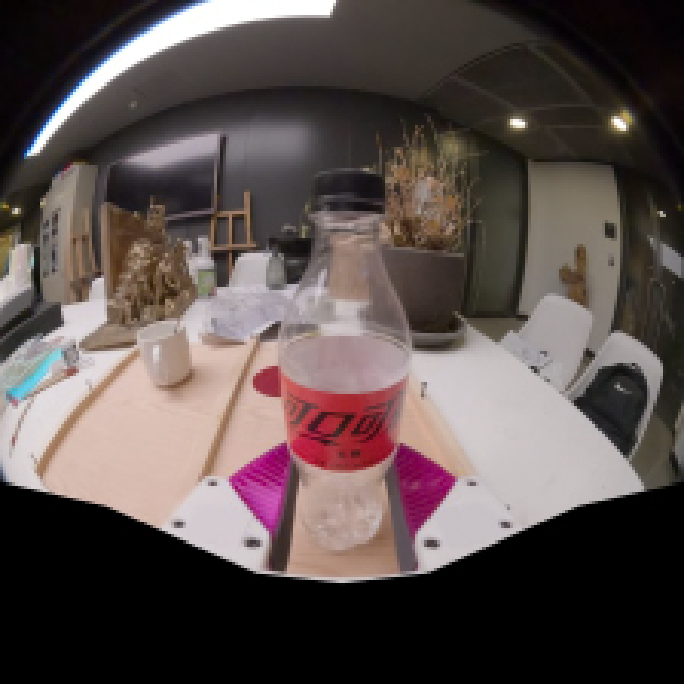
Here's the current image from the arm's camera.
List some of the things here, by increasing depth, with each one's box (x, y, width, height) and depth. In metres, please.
wooden board: [40, 342, 433, 235], 0.228 m
white mug: [137, 321, 55, 67], 0.324 m
red round disc: [253, 366, 28, 31], 0.402 m
gray plant pot: [382, 247, 85, 86], 0.513 m
bronze sculpture: [82, 205, 116, 146], 0.619 m
white chair: [519, 293, 73, 98], 0.998 m
white chair: [229, 253, 40, 34], 1.754 m
black television: [104, 134, 119, 86], 1.788 m
wooden easel: [211, 192, 45, 83], 2.186 m

